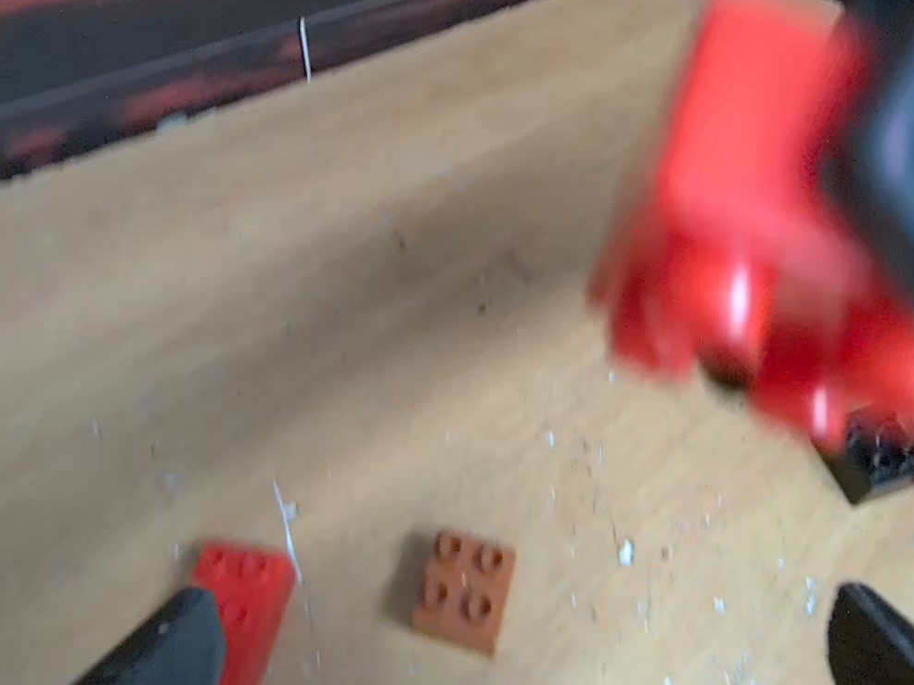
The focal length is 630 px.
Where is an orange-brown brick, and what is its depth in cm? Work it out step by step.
Location: (463, 604)
Opposite edges: (422, 579), (507, 603)
Apparent span = sqrt((507 - 422)^2 + (603 - 579)^2) = 88 px
True span ≈ 3.1 cm
Depth = focal length * true span / apparent span = 630 * 3.1 / 88 = 22.2 cm
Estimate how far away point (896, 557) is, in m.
0.262
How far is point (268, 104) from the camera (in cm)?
44.6
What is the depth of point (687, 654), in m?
0.233
